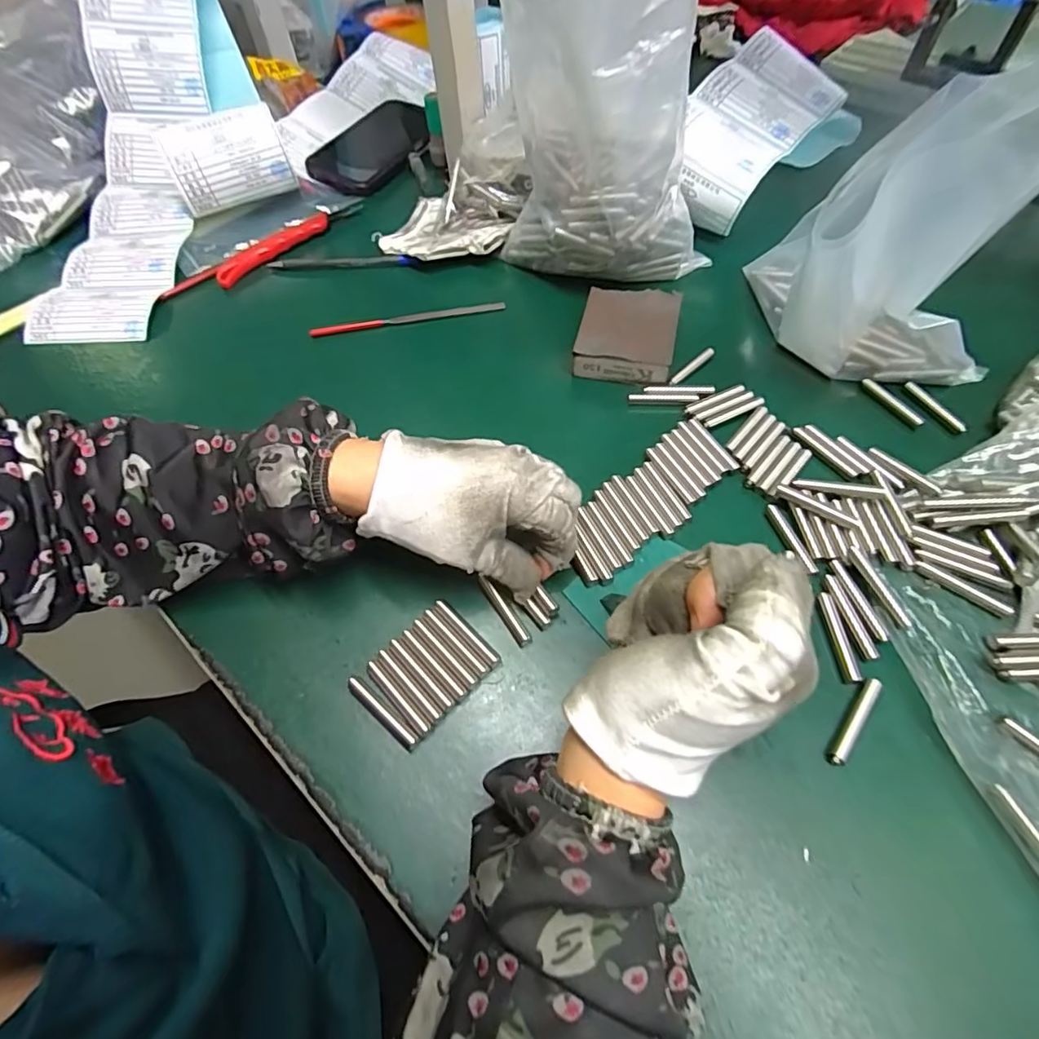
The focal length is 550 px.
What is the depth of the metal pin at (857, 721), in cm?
26.6
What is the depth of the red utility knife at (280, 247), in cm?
50.0
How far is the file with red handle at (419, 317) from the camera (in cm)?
44.3
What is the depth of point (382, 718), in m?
0.272
